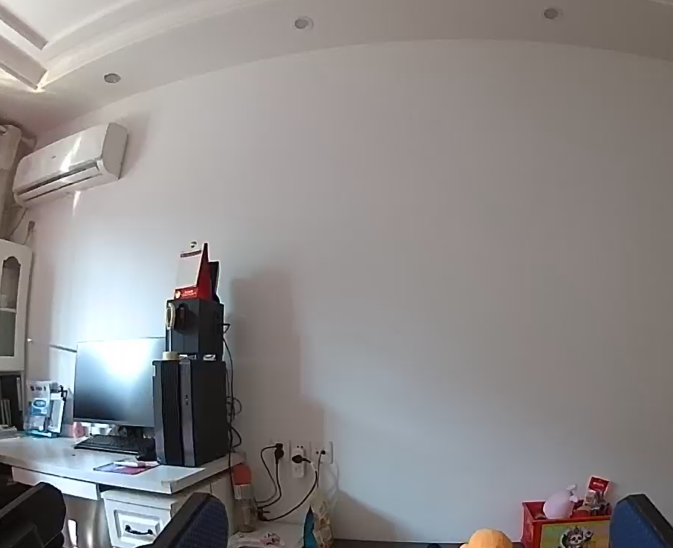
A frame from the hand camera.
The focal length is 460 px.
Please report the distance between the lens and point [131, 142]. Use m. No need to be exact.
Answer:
Around 2.3m.
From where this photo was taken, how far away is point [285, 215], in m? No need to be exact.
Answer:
Around 1.9m.
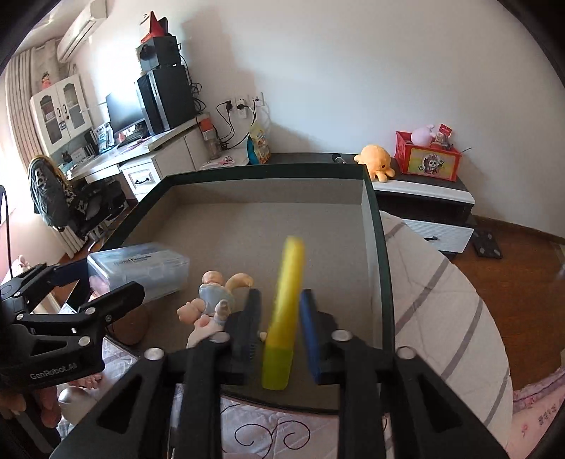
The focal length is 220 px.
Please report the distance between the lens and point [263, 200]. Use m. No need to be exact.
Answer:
Around 0.3m.
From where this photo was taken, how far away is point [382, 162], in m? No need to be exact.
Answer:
Around 0.8m.
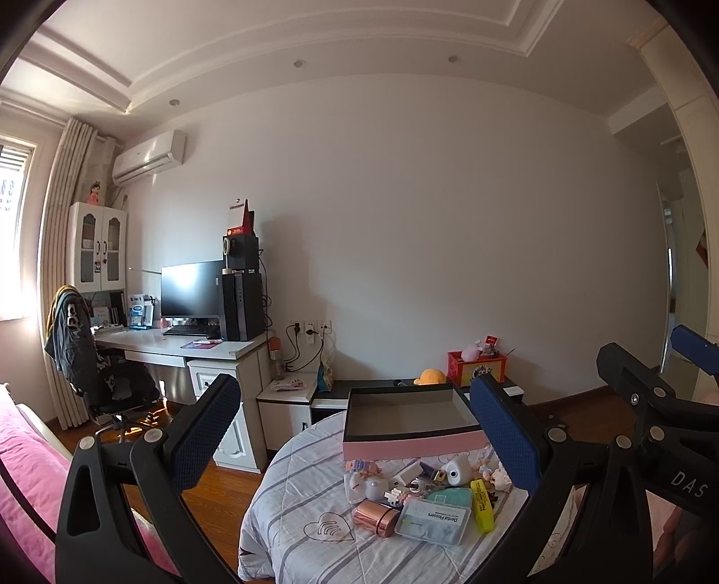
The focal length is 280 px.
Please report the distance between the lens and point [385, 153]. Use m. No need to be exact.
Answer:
Around 1.6m.
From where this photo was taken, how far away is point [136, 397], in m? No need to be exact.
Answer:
Around 1.3m.
